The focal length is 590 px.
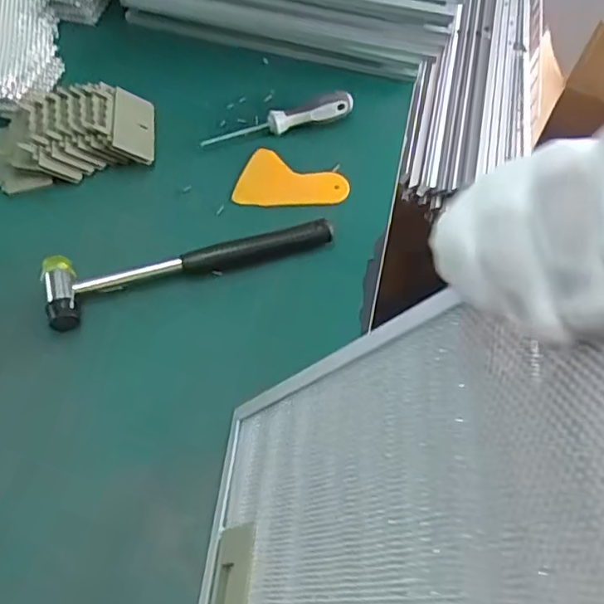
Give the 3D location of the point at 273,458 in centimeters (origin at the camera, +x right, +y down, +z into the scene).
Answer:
(-1.8, 9.9, 37.3)

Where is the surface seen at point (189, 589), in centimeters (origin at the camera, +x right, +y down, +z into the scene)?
(-7.9, 20.3, 41.8)

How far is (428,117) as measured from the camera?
714mm

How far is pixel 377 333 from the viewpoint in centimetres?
31.6

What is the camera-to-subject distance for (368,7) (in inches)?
22.79

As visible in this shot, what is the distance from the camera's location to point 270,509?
35.5cm

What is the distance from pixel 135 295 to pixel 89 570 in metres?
0.208

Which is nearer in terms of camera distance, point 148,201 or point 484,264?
point 484,264

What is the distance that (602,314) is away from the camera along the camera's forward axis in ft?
0.631

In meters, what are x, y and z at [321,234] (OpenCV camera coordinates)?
(0.017, -0.060, 0.523)

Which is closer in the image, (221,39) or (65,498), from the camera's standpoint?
(65,498)

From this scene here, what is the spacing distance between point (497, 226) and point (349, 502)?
169 millimetres

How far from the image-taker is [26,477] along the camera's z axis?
0.427 m

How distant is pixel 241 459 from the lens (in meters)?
0.411

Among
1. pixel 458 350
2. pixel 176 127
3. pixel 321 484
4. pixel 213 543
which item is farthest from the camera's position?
pixel 176 127

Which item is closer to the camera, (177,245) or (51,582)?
(51,582)

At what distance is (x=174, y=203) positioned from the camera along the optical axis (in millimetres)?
556

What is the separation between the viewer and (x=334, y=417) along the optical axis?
1.099 feet

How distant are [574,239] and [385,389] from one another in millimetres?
141

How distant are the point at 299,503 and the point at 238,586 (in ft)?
0.218

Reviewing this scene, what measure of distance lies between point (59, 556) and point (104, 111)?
1.262ft

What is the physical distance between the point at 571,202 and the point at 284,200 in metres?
0.377

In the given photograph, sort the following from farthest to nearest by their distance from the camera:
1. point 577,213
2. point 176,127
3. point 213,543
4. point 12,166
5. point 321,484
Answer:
point 176,127
point 12,166
point 213,543
point 321,484
point 577,213
